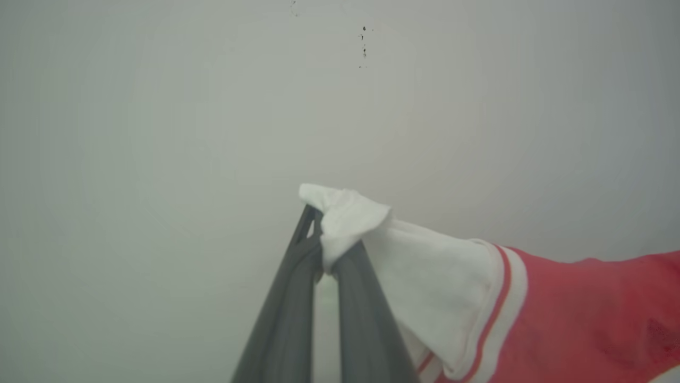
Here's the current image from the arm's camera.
For this image, determine the depth of the plain pale wall at (212, 107). Report lengths in centimetres. Round it.
Answer:
38cm
From the spot at (519, 48), how far is the plain pale wall at (212, 107) (centimetres)? Round it.
Answer:
50cm
Is the camera more than 78cm away from the spot at (91, 214)? Write 1 for yes and 0 for no.
Answer:
0
Next: the spot at (543, 190) or the spot at (163, 42), which is closer to the camera?
Answer:
the spot at (163, 42)
Find the distance between the spot at (82, 120) and the camera. Report lengths in centimetres. Round it.
Answer:
34cm
Camera distance of the spot at (486, 167) (centimetres)? Round it.
Answer:
40cm
Please tell me the depth of the spot at (519, 48) as seen from the camera. Report lengths in centimetres. Round it.
Answer:
41cm
Calculate the distance from the spot at (91, 214) to the spot at (82, 120). Report lengths in centimetres. Round it.
Answer:
13cm
